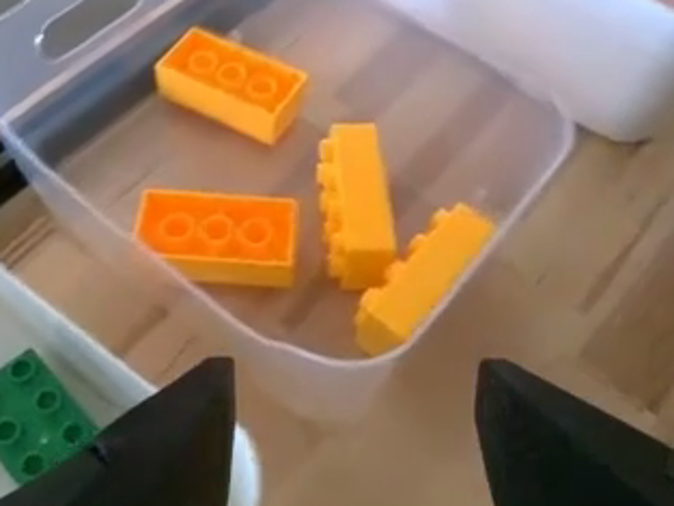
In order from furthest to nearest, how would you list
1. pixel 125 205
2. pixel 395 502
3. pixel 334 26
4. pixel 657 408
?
pixel 334 26 > pixel 125 205 > pixel 657 408 > pixel 395 502

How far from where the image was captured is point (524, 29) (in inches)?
13.53

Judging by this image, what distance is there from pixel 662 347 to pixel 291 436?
6.37 inches

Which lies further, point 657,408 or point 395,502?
point 657,408

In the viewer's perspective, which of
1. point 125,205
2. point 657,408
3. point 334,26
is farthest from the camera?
point 334,26

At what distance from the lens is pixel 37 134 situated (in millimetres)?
310

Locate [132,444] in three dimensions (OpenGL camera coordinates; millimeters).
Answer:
(-22, -21, -73)

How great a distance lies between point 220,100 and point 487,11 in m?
0.140

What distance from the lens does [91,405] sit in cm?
26.2

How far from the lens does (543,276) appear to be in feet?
1.032

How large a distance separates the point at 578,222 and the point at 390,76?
122mm

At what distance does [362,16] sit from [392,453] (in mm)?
242

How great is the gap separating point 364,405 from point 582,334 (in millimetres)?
100

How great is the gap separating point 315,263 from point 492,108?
0.437 ft

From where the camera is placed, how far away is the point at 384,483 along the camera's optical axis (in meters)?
0.261

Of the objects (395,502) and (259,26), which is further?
(259,26)

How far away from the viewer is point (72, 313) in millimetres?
287

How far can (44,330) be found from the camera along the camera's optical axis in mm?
253

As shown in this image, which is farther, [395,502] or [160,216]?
[160,216]

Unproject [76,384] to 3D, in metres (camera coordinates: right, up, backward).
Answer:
(-0.102, -0.051, -0.266)

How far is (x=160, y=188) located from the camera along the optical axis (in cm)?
31.9

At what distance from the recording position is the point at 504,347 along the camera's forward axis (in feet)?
0.968

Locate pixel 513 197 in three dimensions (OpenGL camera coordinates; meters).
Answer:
(0.083, 0.026, -0.337)
